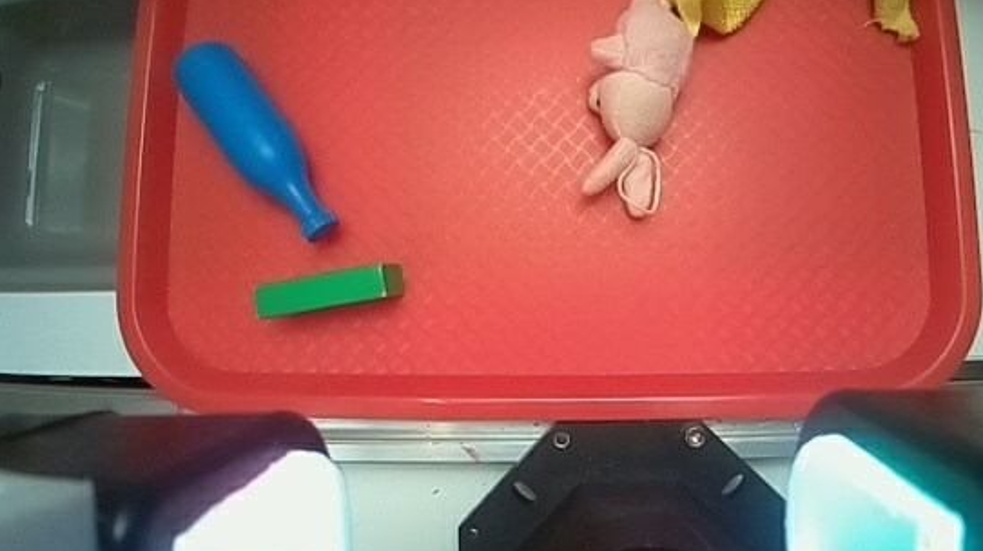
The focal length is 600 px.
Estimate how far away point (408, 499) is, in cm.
30.1
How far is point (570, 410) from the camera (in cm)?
28.0
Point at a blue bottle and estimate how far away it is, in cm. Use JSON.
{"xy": [251, 135], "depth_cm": 28.9}
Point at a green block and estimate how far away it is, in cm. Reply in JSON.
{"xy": [329, 292], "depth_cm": 28.2}
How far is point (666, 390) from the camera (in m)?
0.28
